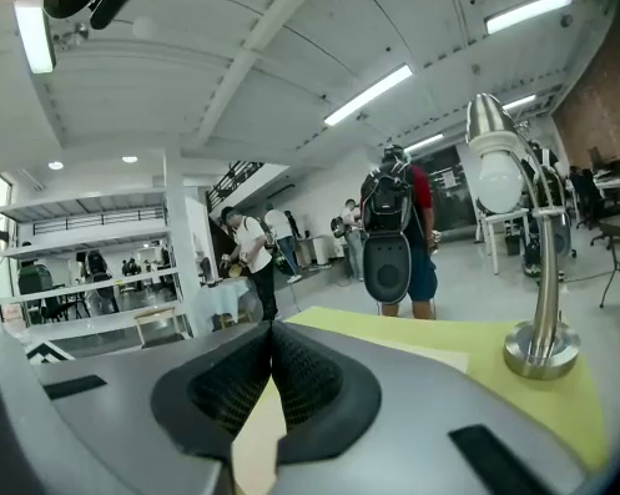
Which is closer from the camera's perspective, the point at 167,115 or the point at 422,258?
the point at 422,258

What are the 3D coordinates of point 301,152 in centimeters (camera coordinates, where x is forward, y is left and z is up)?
(351.9, 13.1, 190.2)

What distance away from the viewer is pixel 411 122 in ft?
10.500

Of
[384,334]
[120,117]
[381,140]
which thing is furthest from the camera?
[381,140]

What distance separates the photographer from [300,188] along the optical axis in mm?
4994

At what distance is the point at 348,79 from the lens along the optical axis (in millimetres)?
1820

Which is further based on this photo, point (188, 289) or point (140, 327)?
point (188, 289)

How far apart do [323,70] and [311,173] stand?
3.086 m

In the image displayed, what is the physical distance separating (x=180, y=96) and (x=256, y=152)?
5.226 feet

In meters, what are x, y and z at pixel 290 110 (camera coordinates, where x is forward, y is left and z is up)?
(2.212, 0.214, 1.891)

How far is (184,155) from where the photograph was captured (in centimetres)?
213.4

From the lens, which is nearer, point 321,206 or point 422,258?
point 422,258

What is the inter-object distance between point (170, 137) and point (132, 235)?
1502mm

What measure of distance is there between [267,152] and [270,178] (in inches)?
47.45

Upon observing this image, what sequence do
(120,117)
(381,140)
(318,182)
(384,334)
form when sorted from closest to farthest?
(384,334), (120,117), (381,140), (318,182)

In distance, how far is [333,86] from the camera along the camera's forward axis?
1.915 metres

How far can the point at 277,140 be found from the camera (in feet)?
9.628

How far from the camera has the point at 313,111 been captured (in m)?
2.372

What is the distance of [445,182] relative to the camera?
179.88 inches

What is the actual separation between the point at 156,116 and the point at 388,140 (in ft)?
14.533

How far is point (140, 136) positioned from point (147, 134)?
0.107 metres

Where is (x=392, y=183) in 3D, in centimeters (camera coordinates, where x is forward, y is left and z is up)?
(119.4, -55.7, 41.0)

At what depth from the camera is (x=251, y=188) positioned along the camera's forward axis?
473.6cm
